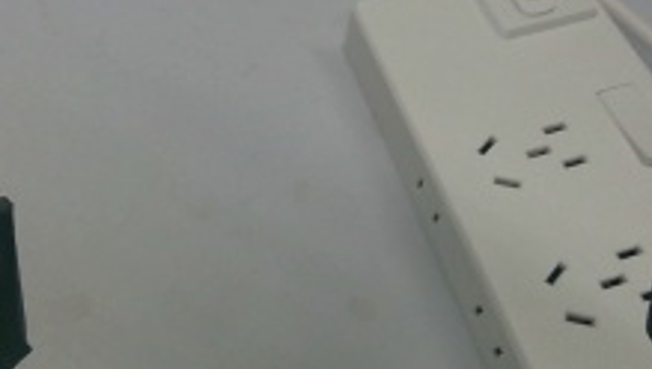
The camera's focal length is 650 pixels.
| estimated 3D distance, the point at 623,25 to the point at 218,224 | 17 cm |
| farther from lens, the point at 513,328 or the point at 162,242 | the point at 162,242 |
| range to the point at 218,224 | 21 cm |
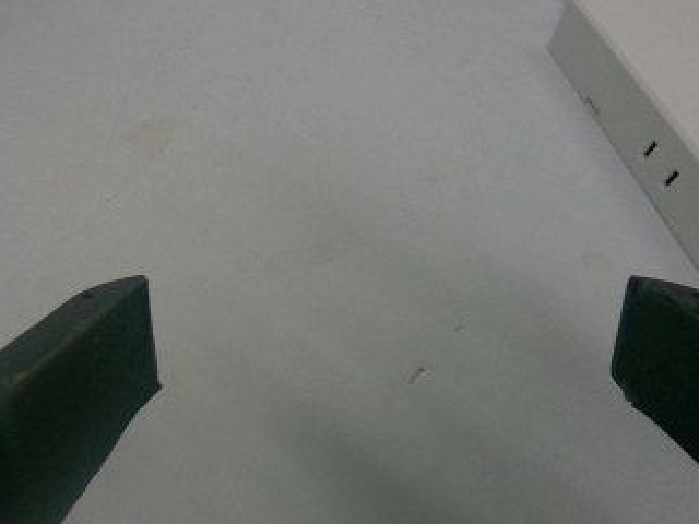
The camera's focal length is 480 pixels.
| estimated 3D distance, the point at 33,459 to the point at 250,208 | 12 cm |
| farther from lens, the point at 221,378 or the point at 250,208 | the point at 250,208 |
| range to the point at 33,459 | 6 cm |
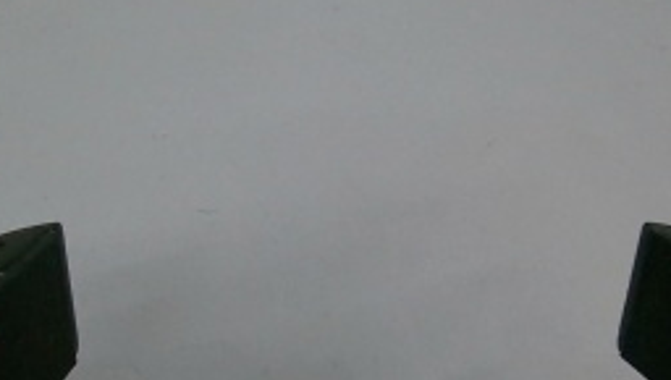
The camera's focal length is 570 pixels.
| estimated 3D distance, the point at 525,148 to the point at 213,250 | 11 cm |
| farther from lens, the point at 588,32 or the point at 108,237 | the point at 588,32 |
| range to the point at 98,119 | 17 cm |
